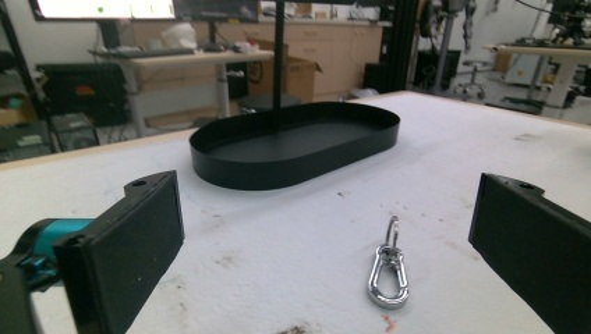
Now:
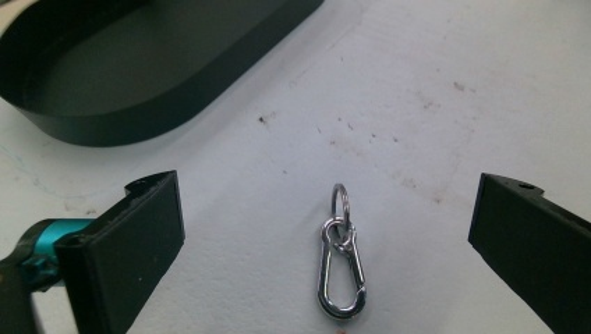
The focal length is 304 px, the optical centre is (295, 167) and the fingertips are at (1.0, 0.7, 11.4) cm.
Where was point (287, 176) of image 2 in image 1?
[354, 223]
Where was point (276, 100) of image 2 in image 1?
[352, 187]
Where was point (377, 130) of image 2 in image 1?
[426, 212]
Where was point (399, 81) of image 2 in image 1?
[446, 191]
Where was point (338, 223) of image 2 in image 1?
[389, 248]
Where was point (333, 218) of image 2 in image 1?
[385, 248]
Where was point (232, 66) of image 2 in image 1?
[325, 162]
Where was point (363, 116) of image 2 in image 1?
[415, 204]
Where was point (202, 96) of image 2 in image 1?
[302, 173]
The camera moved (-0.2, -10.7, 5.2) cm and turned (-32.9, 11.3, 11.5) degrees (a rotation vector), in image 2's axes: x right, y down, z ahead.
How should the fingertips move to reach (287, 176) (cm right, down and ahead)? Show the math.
Match in image 1: (354, 223)
Lens distortion: small
Without the rotation = (354, 223) rotated by (32.9, -11.3, -11.5) degrees = (286, 35)
Shift in y = 35 - 176 = -141 px
Pixels from centre = 35 - 167 = -132 px
Depth = (focal length * move down - pixels from centre * move ahead) / shift = (304 * (-10.7) - (-132) * 5.2) / (-141) = (-3252.8 - (-686.4)) / (-141) = -2566.4 / (-141) = 18.2 cm
Right of the camera = (x - centre x) * depth / focal length = (287 - 295) * 18.2 / 304 = -0.5 cm
Down from the camera = (y - centre y) * depth / focal length = (176 - 167) * 18.2 / 304 = 0.5 cm
From the fingertips = (right, down, depth) - fingertips = (-0.5, 0.5, 18.2) - (1.0, 0.7, 11.4) = (-1.5, -0.2, 6.8) cm
Between the fingers? no
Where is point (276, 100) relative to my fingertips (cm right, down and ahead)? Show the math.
Match in image 1: (352, 187)
Lens distortion: small
Without the rotation = (352, 187) rotated by (32.9, -11.3, -11.5) degrees = (278, -8)
Shift in y = -8 - 100 = -108 px
Pixels from centre = -8 - 167 = -175 px
Depth = (focal length * move down - pixels from centre * move ahead) / shift = (304 * (-10.7) - (-175) * 5.2) / (-108) = (-3252.8 - (-910)) / (-108) = -2342.8 / (-108) = 21.7 cm
Right of the camera = (x - centre x) * depth / focal length = (276 - 295) * 21.7 / 304 = -1.4 cm
Down from the camera = (y - centre y) * depth / focal length = (100 - 167) * 21.7 / 304 = -4.8 cm
From the fingertips = (right, down, depth) - fingertips = (-1.4, -4.8, 21.7) - (1.0, 0.7, 11.4) = (-2.4, -5.5, 10.3) cm
Between the fingers? no
